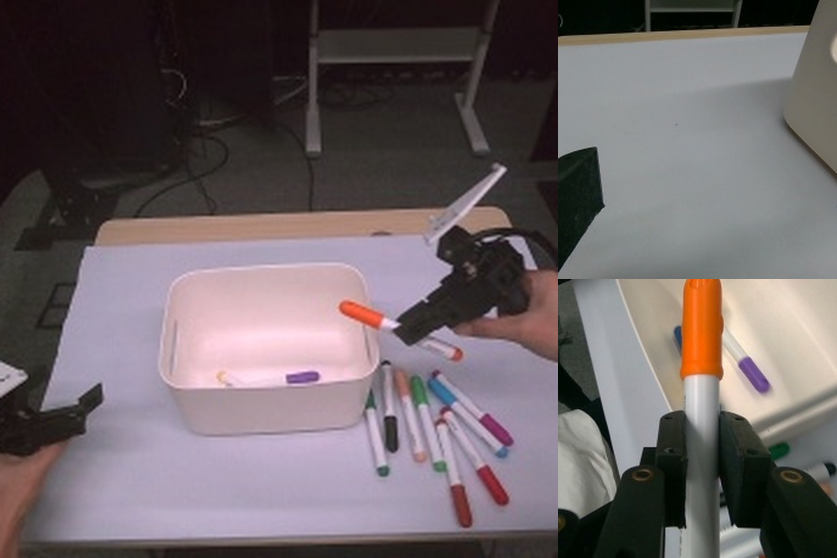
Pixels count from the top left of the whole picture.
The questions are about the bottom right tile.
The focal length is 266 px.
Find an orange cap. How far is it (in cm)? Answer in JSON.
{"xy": [701, 327], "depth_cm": 10.1}
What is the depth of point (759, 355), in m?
0.32
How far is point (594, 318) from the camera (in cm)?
44.0
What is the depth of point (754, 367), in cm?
30.7
